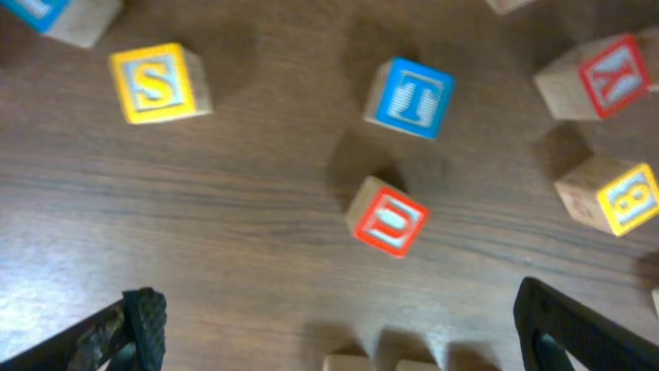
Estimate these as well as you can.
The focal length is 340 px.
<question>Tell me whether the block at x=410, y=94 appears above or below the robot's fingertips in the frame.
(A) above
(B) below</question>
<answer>A</answer>
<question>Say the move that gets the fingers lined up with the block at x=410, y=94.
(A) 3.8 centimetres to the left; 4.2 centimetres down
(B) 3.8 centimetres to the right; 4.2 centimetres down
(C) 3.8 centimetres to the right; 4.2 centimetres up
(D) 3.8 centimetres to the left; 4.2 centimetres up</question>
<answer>C</answer>
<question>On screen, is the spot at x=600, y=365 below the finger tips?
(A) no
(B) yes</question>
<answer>B</answer>
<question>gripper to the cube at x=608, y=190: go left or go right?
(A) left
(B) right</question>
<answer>B</answer>
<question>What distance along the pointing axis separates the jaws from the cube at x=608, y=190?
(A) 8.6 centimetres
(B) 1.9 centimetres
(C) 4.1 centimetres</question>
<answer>A</answer>
